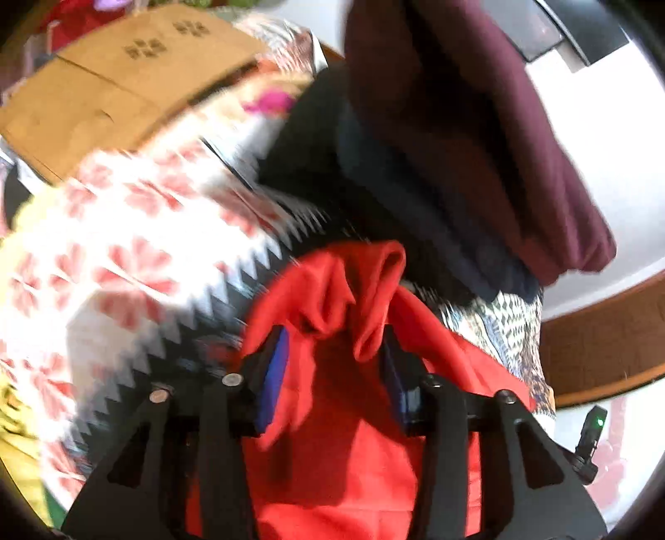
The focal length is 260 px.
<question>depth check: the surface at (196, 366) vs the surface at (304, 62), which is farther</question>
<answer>the surface at (304, 62)</answer>
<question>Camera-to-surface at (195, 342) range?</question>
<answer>9.6 centimeters</answer>
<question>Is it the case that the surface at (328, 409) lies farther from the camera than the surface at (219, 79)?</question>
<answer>no</answer>
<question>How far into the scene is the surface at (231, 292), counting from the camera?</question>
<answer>11.3 centimeters</answer>
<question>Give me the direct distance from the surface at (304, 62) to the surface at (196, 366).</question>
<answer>72.6 centimeters</answer>
